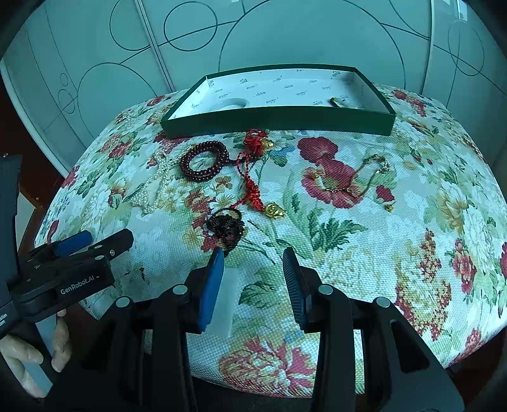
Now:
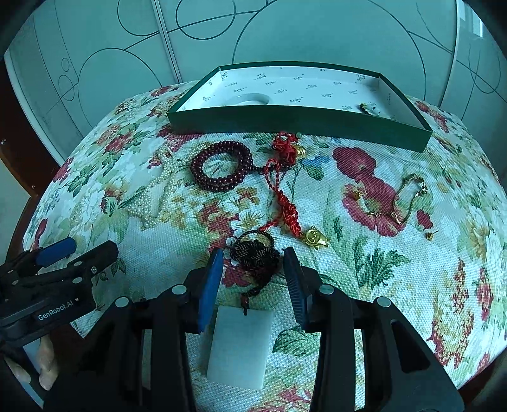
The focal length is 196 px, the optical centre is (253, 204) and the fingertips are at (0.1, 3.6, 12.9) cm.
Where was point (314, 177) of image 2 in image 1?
[278, 164]
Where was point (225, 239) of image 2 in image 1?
[205, 216]
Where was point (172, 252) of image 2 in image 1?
[164, 229]
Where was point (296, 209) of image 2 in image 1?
[259, 189]
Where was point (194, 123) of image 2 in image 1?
[183, 128]
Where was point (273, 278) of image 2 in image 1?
[240, 243]
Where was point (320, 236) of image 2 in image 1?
[277, 208]
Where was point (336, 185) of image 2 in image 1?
[297, 169]
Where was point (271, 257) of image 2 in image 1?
[237, 227]
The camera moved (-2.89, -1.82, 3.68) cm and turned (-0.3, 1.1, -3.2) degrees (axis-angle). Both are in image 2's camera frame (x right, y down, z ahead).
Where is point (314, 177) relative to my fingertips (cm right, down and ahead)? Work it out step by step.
Same point in image 1: (278, 164)
Lens distortion: small
Without the rotation = (278, 164) rotated by (0.3, -1.1, 3.2) degrees = (276, 164)
Disparity in x = 276 - 314 = -38 px
Pixels from centre = 276 - 253 = 23 px
Depth = (focal length · move right - pixels from centre · move ahead) / disparity = (196 · (-2.89) - 23 · 3.68) / (-38) = (-566.44 - 84.64) / (-38) = -651.08 / (-38) = 17.1 cm
Right of the camera ≈ 5.5 cm
Down from the camera ≈ -2.4 cm
Offset = (right, down, depth) - fingertips = (5.5, -2.4, 17.1) - (0.1, 3.6, 12.9) = (5.4, -6.0, 4.2) cm
Between the fingers? no
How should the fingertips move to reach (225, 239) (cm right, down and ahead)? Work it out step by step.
Same point in image 1: (205, 216)
Lens distortion: small
Without the rotation = (205, 216) rotated by (0.3, -1.1, 3.2) degrees = (200, 212)
Disparity in y = 212 - 239 = -27 px
Pixels from centre = 212 - 204 = 8 px
Depth = (focal length · move down - pixels from centre · move ahead) / disparity = (196 · (-1.82) - 8 · 3.68) / (-27) = (-356.72 - 29.44) / (-27) = -386.16 / (-27) = 14.3 cm
Right of the camera = (x - centre x) · depth / focal length = (225 - 253) · 14.3 / 196 = -2.0 cm
Down from the camera = (y - centre y) · depth / focal length = (239 - 204) · 14.3 / 196 = 2.6 cm
Offset = (right, down, depth) - fingertips = (-2.0, 2.6, 14.3) - (0.1, 3.6, 12.9) = (-2.1, -1.0, 1.4) cm
Between the fingers? no
